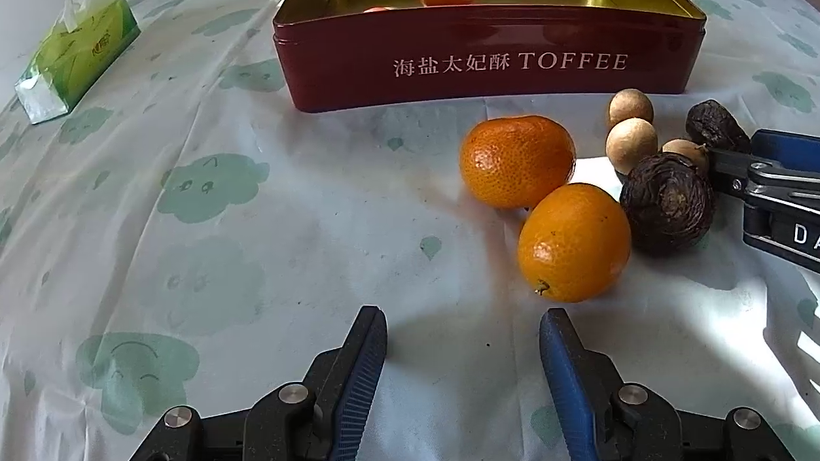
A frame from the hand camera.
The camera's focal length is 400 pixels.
**Give me the width of the tangerine @ (511, 160), please. Answer in metres. Digits only.**
0.041

**Find the distance between the small dark purple fruit @ (667, 201) and the camera. Answer in metres. Digits only.**
0.133

